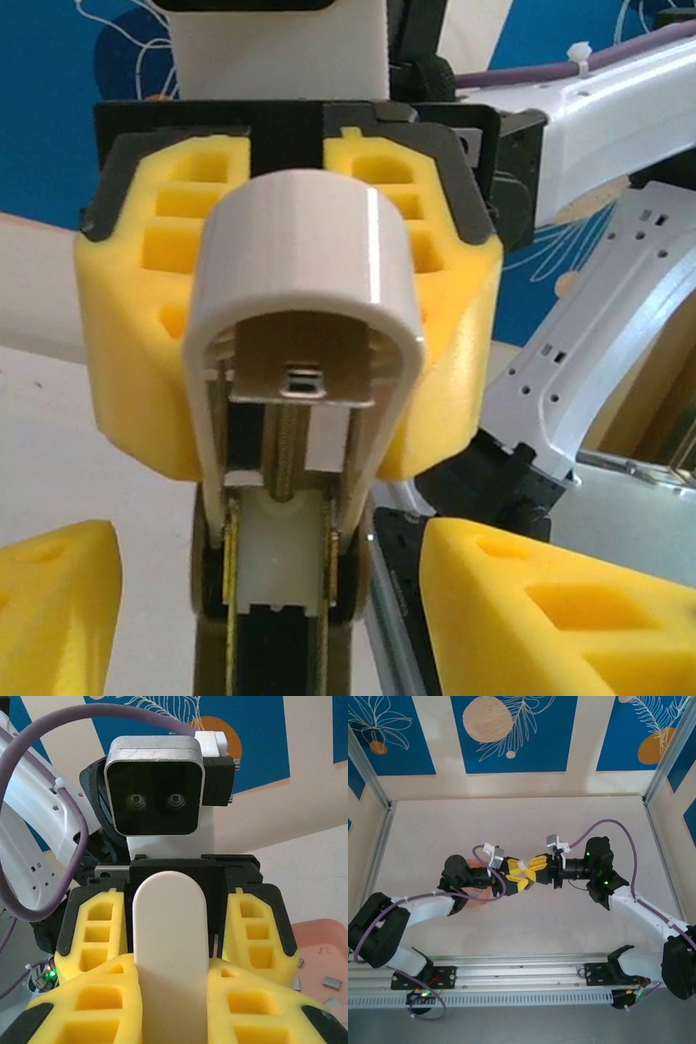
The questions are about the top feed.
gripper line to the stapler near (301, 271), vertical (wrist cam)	Up: 5.3 cm
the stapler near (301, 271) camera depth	5.2 cm
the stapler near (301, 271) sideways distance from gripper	Right: 0.2 cm
